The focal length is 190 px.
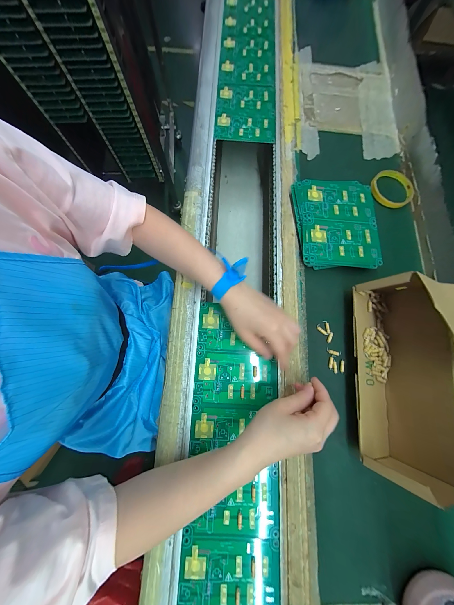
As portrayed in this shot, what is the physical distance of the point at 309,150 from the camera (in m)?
0.417

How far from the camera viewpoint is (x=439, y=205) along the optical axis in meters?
0.349

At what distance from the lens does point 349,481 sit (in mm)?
285

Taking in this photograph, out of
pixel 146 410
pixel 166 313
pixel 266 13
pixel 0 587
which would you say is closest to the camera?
pixel 0 587

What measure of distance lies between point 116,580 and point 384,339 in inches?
34.00

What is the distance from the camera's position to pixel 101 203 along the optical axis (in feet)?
0.834

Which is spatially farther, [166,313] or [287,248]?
[166,313]

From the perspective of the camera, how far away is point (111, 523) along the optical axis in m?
0.214

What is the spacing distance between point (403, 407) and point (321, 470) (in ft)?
0.512

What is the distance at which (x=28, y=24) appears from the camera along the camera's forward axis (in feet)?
1.678

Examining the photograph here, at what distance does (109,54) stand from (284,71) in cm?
52.9

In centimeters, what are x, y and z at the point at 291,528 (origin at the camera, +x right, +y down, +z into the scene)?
(8.9, 31.5, 27.0)

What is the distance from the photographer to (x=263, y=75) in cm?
49.3

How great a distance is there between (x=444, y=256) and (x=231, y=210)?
1.444ft

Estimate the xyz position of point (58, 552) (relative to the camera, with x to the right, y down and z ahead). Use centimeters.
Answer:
(-15.5, 23.0, 17.9)

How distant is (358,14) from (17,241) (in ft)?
3.392

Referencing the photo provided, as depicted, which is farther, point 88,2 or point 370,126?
point 88,2

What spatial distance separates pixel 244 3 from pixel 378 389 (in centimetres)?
105.6

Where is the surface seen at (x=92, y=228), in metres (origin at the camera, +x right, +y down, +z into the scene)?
(-0.181, -0.100, 0.262)

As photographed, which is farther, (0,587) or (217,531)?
(217,531)

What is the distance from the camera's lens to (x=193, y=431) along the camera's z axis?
0.305 m

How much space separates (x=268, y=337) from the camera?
25.8 centimetres

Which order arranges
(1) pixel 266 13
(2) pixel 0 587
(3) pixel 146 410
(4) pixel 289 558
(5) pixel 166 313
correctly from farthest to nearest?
1. (1) pixel 266 13
2. (5) pixel 166 313
3. (3) pixel 146 410
4. (4) pixel 289 558
5. (2) pixel 0 587
